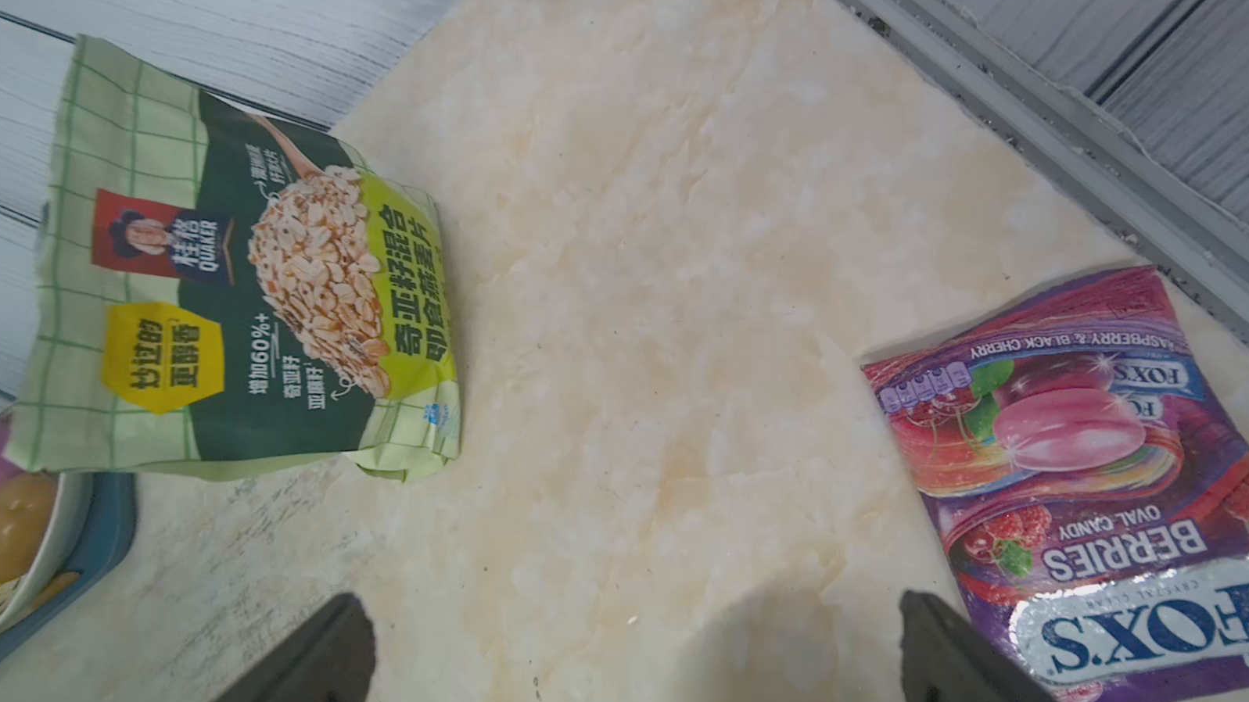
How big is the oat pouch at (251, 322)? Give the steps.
True size ~ 20.1 cm
Edges: (228, 477), (282, 120)
Apparent size = sqrt((282 - 228)**2 + (477 - 120)**2) = 361 px
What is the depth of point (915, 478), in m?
0.248
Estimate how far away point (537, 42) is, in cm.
42.6
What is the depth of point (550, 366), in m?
0.352
